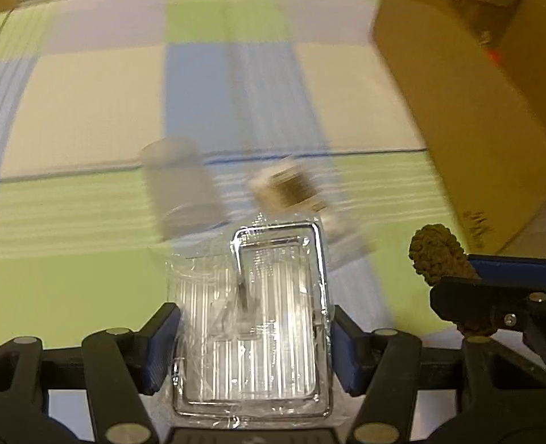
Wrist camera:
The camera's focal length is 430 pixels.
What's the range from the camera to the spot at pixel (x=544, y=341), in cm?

Roughly 11.9 cm.

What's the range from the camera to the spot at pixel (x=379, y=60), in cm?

Roughly 47.4 cm.

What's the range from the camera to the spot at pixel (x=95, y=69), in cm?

Roughly 38.8 cm.

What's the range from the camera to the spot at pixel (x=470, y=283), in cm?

Roughly 15.7 cm.

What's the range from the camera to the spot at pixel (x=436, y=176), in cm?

Roughly 38.2 cm.

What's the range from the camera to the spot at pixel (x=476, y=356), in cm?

Roughly 8.5 cm.

